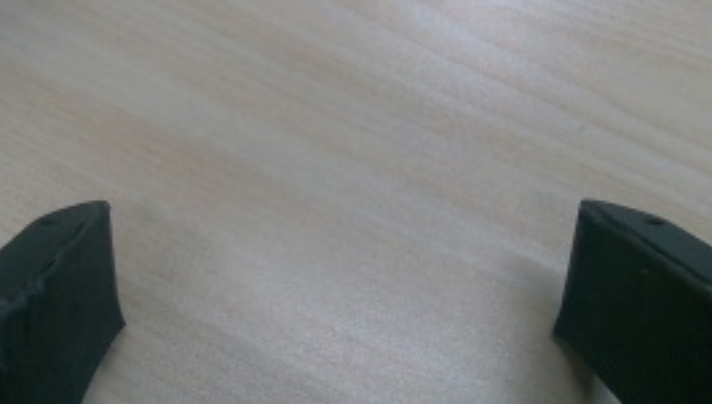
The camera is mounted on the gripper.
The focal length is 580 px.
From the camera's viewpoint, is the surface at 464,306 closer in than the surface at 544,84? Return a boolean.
true
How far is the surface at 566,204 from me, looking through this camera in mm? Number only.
123
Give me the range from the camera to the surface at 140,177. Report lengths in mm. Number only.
115
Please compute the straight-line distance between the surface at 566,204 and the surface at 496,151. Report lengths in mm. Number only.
17
